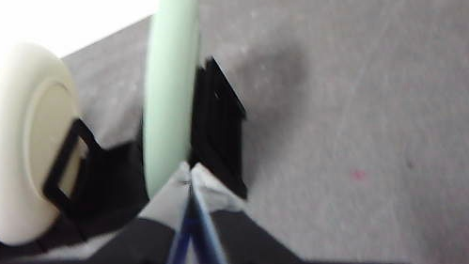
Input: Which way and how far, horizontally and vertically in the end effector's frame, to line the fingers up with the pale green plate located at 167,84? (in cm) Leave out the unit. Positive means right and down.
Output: [-1.6, 2.3]
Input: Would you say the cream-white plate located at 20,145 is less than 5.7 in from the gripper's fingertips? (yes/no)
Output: no
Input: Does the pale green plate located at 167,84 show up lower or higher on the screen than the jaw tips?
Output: higher
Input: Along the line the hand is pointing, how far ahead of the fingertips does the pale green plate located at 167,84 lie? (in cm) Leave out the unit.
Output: 15.3
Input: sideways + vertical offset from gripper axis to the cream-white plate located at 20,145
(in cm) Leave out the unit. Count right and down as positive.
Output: [-14.5, 9.7]
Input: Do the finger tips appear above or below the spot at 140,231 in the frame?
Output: above
